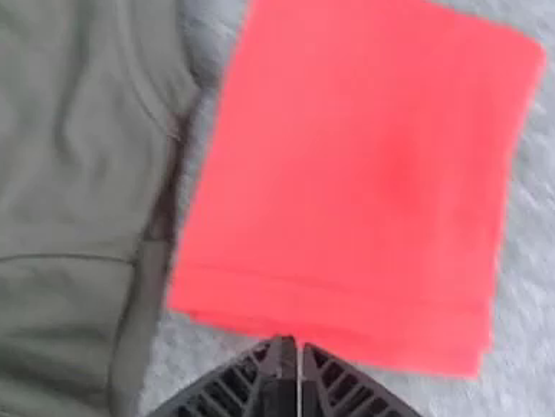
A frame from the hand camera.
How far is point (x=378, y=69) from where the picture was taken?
It's roughly 286 millimetres from the lens.
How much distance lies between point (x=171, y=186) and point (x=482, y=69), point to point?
The distance is about 151 millimetres.
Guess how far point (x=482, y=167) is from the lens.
The camera is 294 millimetres from point (x=482, y=167).
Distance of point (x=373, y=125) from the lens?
Somewhere near 282 millimetres.
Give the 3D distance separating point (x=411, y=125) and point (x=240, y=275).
Around 101 millimetres.
